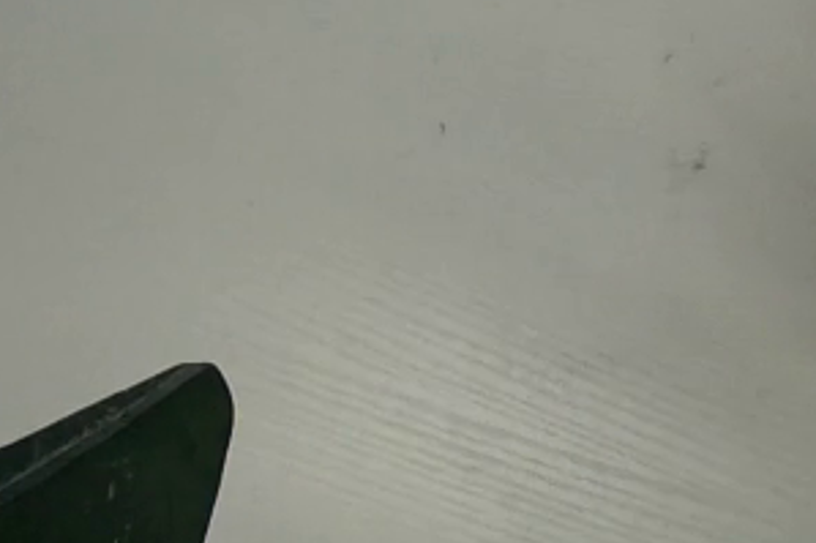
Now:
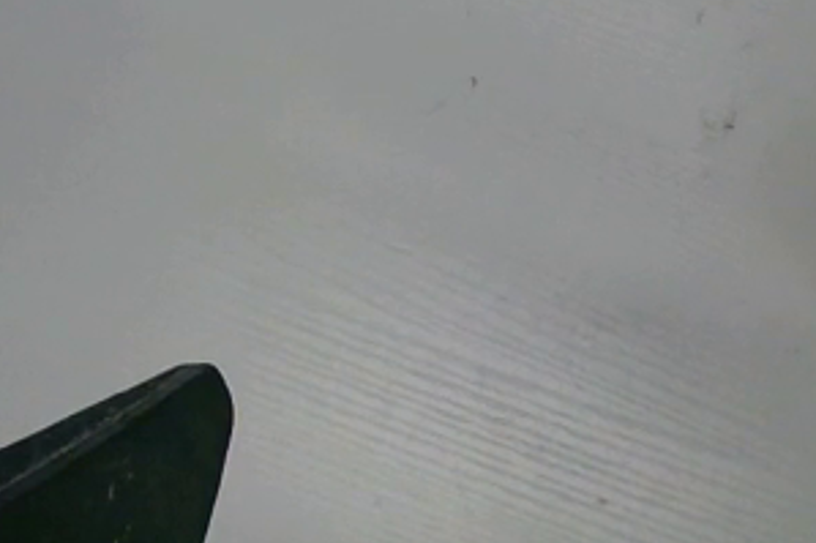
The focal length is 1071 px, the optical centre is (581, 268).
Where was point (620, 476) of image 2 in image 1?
[597, 520]
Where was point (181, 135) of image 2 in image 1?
[155, 187]
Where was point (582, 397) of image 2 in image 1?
[557, 441]
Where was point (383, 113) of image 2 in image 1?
[355, 161]
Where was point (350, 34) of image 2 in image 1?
[322, 83]
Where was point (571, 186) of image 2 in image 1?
[544, 230]
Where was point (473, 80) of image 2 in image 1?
[444, 126]
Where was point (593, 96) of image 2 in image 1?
[564, 140]
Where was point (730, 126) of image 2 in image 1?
[701, 166]
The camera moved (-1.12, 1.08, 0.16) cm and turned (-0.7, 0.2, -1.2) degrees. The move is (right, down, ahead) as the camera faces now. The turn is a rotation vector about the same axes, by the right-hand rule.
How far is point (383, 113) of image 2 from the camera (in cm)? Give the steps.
Same point in image 1: (355, 161)
Lens distortion: small
Without the rotation = (355, 161) rotated by (0.7, -0.2, 1.2) degrees = (353, 143)
Parallax in x = 353 − 383 = -30 px
Pixels from centre = 353 − 581 = -228 px
Depth = (focal length × move right − pixels from centre × move ahead) ÷ parallax = (1071 × (-1.12) − (-228) × 0.16) ÷ (-30) = (-1199.52 − (-36.48)) ÷ (-30) = -1163.04 ÷ (-30) = 38.8 cm
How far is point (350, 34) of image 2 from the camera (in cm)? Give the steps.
Same point in image 1: (322, 83)
Lens distortion: small
Without the rotation = (322, 83) rotated by (0.7, -0.2, 1.2) degrees = (322, 64)
Parallax in y = 64 − 34 = 30 px
Pixels from centre = 64 − 268 = -204 px
Depth = (focal length × move down − pixels from centre × move ahead) ÷ parallax = (1071 × 1.08 − (-204) × 0.16) ÷ 30 = (1156.68 − (-32.64)) ÷ 30 = 1189.32 ÷ 30 = 39.6 cm
